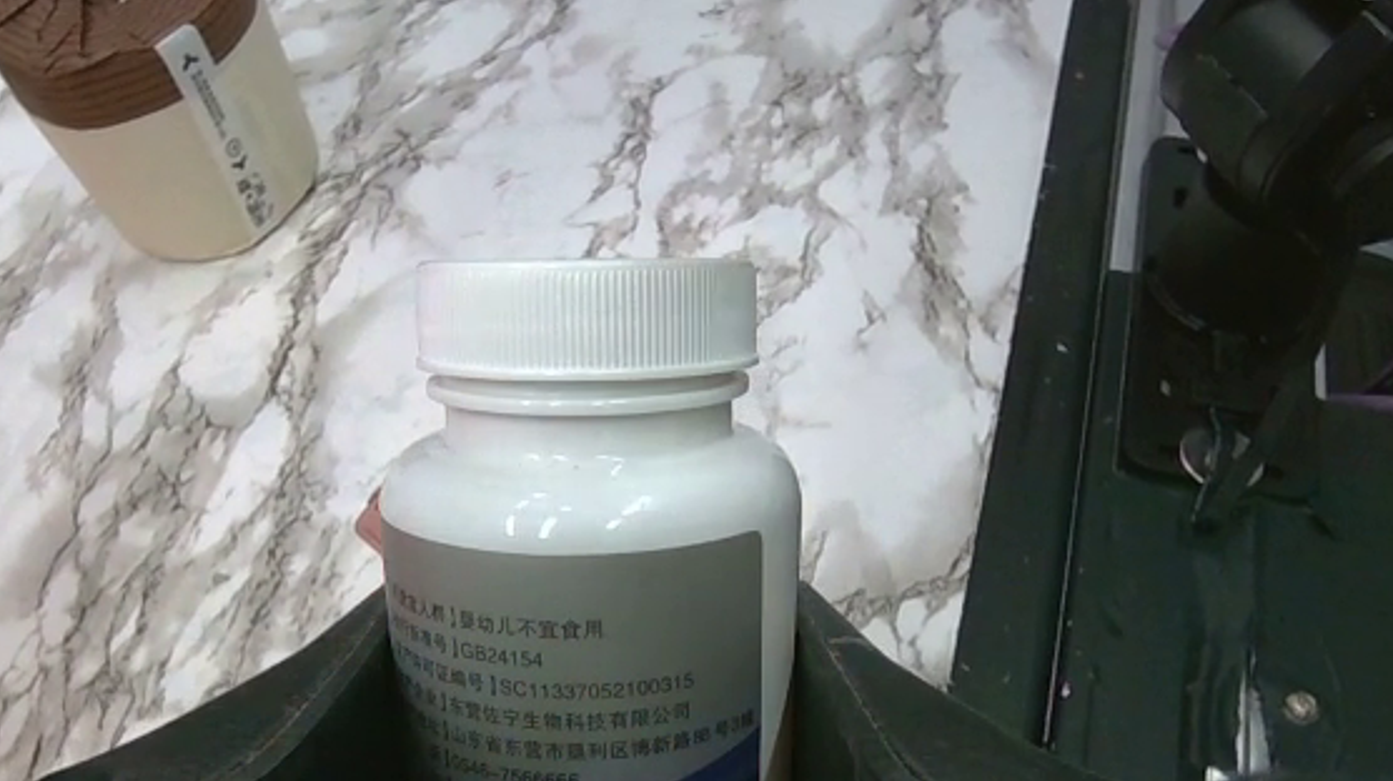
[request] Let's figure out how wide the white cap is. In mm, please.
[reply] 11
[request] From where this photo was taken, how far away is the white cap in mm?
[reply] 96
[request] How long is the white cap physically in mm?
[reply] 36
[request] depth of the white pill bottle
In mm, please.
[reply] 95
